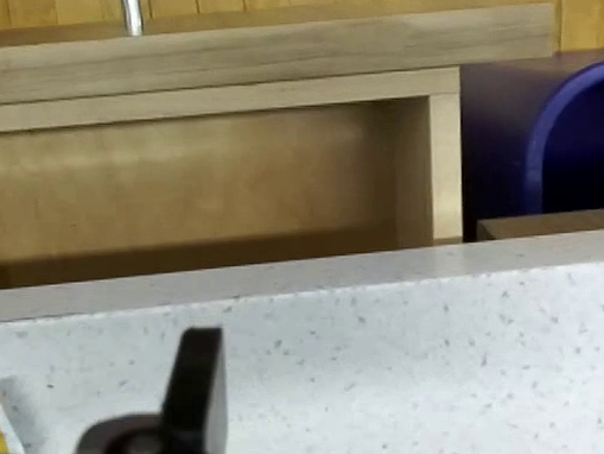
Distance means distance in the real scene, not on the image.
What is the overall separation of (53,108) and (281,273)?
112 millimetres

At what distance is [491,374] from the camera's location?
1.025 feet

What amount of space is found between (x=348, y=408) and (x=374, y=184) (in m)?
0.165

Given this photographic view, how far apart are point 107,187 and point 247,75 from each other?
13.8 centimetres

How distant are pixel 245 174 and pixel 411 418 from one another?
0.579 feet

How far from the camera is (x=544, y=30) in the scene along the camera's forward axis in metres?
0.334

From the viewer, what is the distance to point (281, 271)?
0.306 metres

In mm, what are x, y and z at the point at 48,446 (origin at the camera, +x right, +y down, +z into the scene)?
(-91, 78, 306)

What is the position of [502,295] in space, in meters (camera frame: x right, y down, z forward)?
(0.070, 0.024, 0.304)

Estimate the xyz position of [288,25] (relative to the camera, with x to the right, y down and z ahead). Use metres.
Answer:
(-0.005, -0.075, 0.329)

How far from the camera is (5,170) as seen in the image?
43.8 centimetres

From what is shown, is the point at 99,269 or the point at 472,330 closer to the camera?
the point at 472,330

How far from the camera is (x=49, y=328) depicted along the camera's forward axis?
0.293 meters

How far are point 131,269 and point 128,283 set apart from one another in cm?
15.7

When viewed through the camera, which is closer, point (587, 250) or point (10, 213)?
point (587, 250)

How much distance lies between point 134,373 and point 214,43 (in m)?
0.125

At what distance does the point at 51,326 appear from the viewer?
0.962 feet

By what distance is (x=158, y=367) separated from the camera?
0.301 metres

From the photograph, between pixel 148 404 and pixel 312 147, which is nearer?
pixel 148 404

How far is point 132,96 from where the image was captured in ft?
1.099

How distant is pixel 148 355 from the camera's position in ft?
0.981
